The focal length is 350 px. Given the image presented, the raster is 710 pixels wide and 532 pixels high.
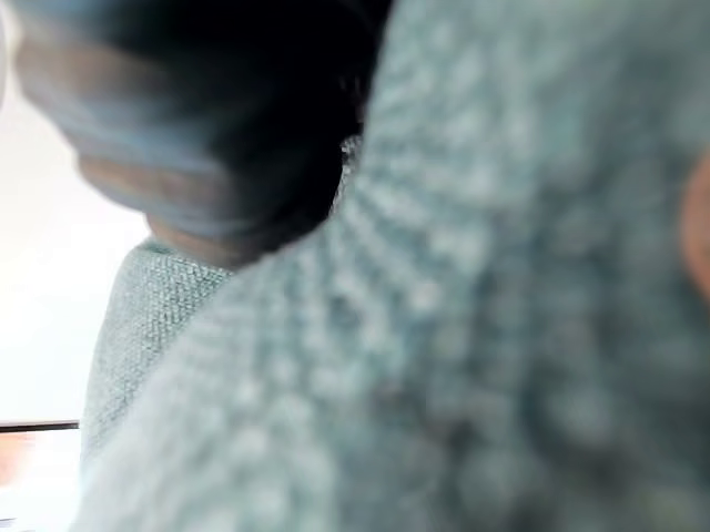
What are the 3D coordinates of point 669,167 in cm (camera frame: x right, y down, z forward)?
(5.9, -2.1, 6.2)

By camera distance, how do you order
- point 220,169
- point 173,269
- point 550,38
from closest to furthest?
point 550,38, point 220,169, point 173,269

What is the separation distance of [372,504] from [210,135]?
0.277ft

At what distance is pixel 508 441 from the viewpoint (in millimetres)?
83

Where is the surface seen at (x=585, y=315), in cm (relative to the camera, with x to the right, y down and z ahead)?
(5.9, 0.8, 8.4)

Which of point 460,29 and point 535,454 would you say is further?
point 535,454

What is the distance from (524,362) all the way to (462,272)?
0.049ft

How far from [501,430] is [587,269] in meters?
0.041

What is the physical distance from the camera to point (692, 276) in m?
0.066

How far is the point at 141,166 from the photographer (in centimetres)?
6.6

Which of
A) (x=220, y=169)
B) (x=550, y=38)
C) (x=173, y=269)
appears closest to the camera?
(x=550, y=38)

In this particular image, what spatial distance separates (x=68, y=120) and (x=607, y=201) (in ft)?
0.324

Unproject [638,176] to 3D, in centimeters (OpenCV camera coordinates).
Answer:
(5.4, -1.9, 6.3)

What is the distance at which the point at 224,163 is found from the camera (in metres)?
0.063

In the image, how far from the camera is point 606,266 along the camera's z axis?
0.077m

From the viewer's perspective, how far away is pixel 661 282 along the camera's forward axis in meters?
0.080

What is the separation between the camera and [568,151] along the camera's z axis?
3.9cm

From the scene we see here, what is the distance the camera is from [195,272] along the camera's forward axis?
83mm

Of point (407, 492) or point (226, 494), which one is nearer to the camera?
point (226, 494)

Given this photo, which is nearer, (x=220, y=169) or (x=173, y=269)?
(x=220, y=169)

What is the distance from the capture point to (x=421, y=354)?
38 millimetres

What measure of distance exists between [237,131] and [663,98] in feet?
0.248
